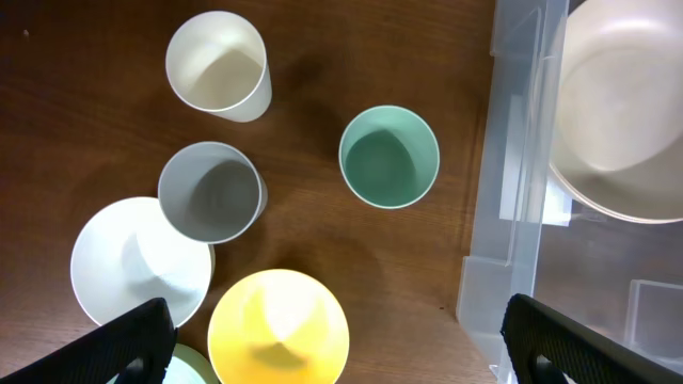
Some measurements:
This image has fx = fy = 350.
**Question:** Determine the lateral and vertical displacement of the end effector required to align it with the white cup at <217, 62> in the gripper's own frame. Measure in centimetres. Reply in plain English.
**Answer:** That's 11.6 cm left and 4.0 cm up.

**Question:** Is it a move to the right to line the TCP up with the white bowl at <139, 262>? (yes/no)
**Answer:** No.

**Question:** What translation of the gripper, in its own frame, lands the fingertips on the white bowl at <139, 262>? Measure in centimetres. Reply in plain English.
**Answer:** Shift 19.7 cm left, 13.6 cm down and 19.9 cm forward.

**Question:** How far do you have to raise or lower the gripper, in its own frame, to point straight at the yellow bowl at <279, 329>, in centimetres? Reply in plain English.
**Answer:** You'd move 19.5 cm down.

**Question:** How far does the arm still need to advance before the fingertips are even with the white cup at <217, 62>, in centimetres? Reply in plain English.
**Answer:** 26.9 cm along the approach axis.

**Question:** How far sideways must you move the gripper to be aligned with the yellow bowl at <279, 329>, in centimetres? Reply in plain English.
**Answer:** Estimate: 6.1 cm left.

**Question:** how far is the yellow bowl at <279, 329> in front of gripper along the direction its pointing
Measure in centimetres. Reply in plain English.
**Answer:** 17.3 cm from the fingertips.

